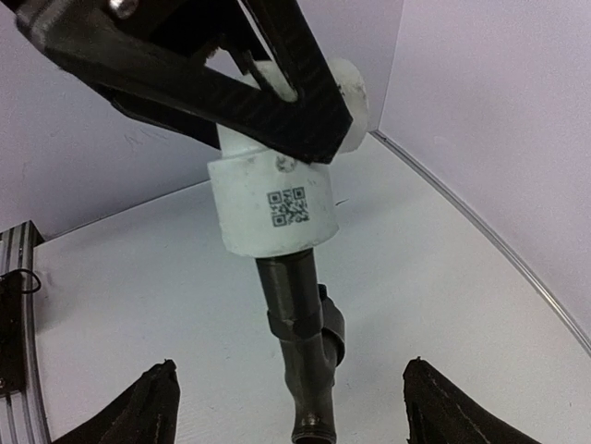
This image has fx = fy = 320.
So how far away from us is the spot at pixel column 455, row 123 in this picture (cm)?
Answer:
51.3 cm
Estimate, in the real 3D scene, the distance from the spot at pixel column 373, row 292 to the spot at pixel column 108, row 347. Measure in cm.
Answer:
35.3 cm
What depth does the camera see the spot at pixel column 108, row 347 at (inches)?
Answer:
13.2 in
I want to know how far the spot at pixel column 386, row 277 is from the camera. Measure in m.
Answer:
0.425 m
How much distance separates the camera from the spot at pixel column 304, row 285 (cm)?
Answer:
9.6 cm
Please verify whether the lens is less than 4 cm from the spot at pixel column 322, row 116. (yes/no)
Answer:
No
